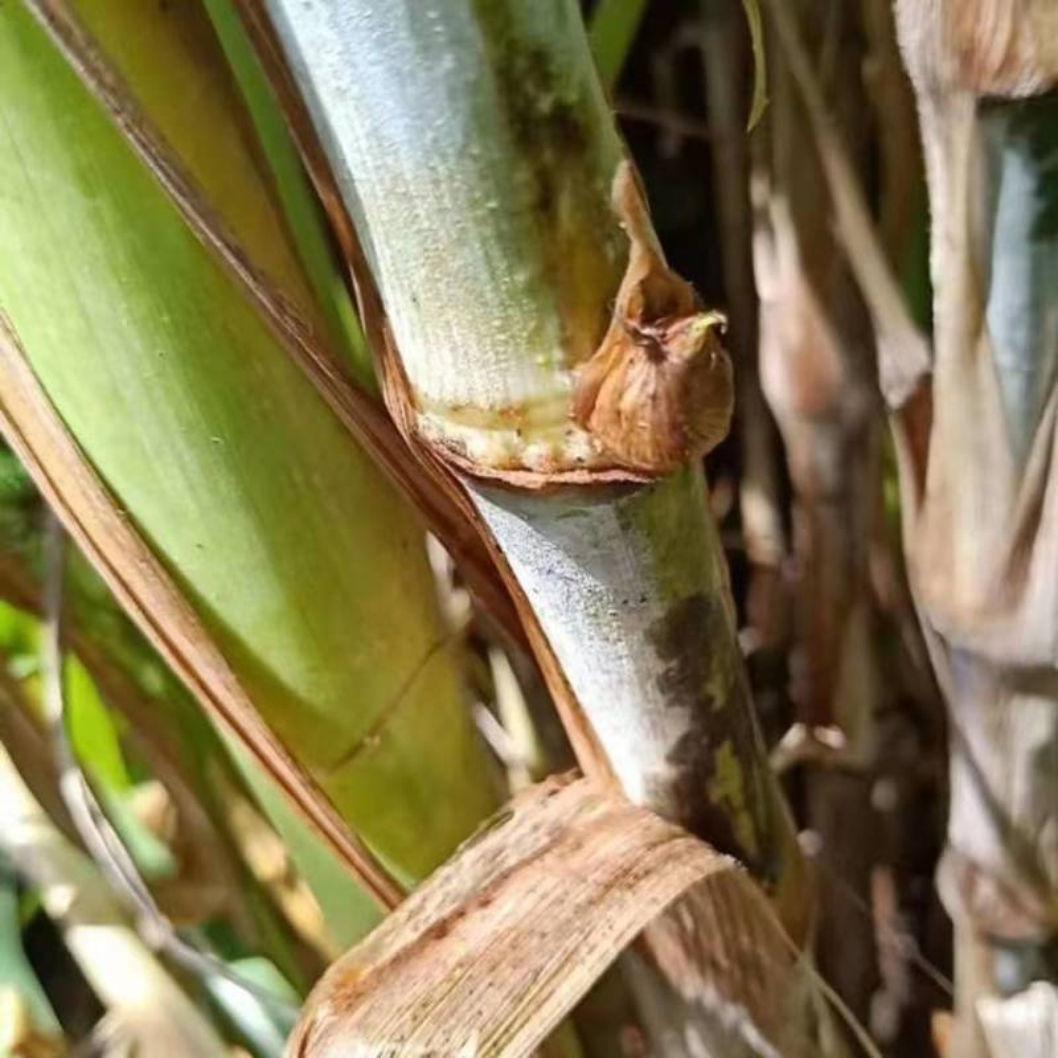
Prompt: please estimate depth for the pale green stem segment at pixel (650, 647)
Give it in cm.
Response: 30 cm

